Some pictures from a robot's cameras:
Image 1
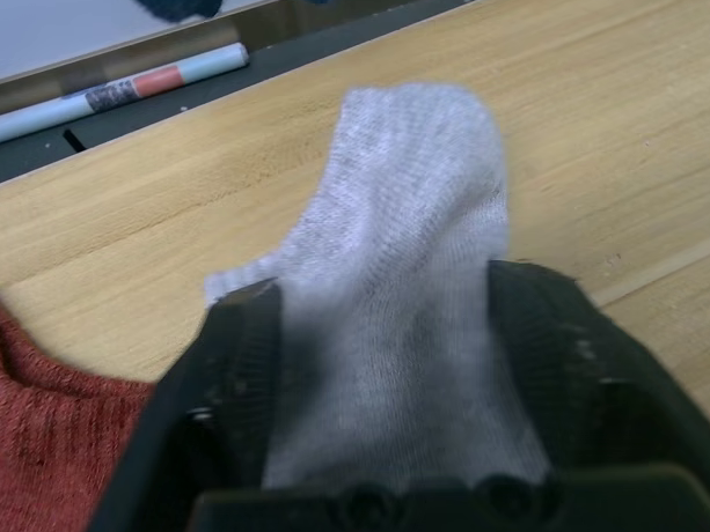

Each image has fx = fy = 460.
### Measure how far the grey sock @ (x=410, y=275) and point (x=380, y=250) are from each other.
0.4 in.

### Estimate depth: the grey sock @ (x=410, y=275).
4.1 in.

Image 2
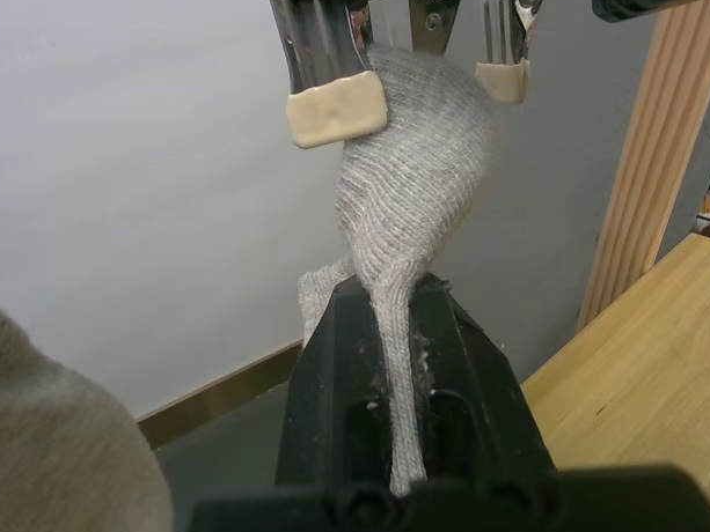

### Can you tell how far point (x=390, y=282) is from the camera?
3.3 in.

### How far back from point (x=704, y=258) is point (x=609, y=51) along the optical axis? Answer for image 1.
1.3 in.

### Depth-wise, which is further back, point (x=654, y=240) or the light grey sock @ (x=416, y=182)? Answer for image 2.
Point (x=654, y=240).

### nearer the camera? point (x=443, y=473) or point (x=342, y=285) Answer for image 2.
Point (x=443, y=473).

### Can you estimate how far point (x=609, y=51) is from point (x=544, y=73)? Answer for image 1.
1.1 in.

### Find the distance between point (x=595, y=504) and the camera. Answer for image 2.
1.9 in.

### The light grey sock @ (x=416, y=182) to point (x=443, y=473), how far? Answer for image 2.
2.0 in.

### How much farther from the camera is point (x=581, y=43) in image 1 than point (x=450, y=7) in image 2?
1.1 in.

